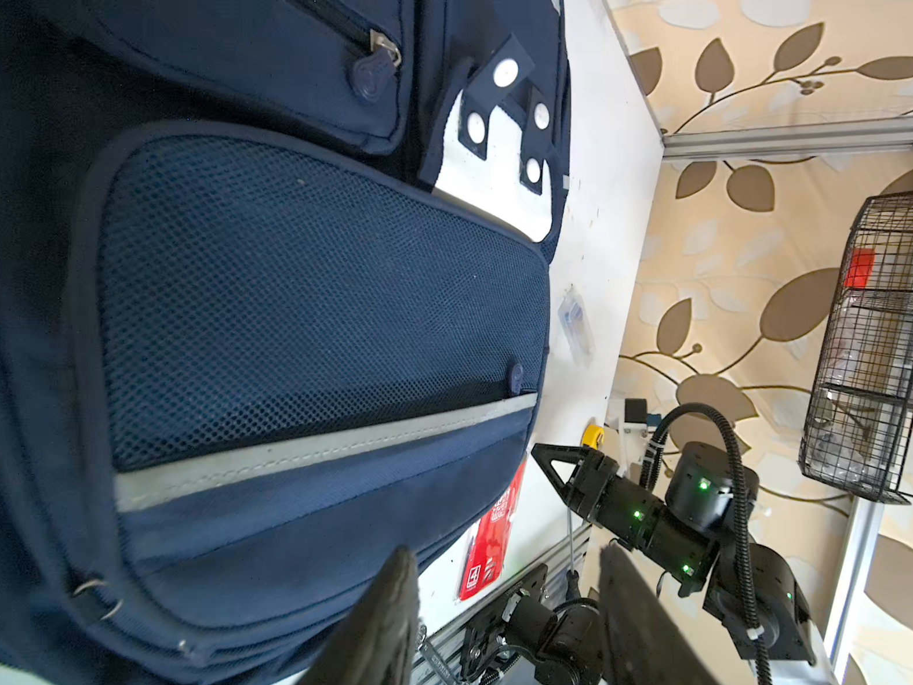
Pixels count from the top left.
Input: If you counted objects on each side of the photo's vertical midline, which side's count, right or left, would leave out the bag at (251,339)?
Output: right
Input: To tow the bag at (251,339) closer to the centre of the photo, which side of it should the rope be tied to, right or left?
Output: right
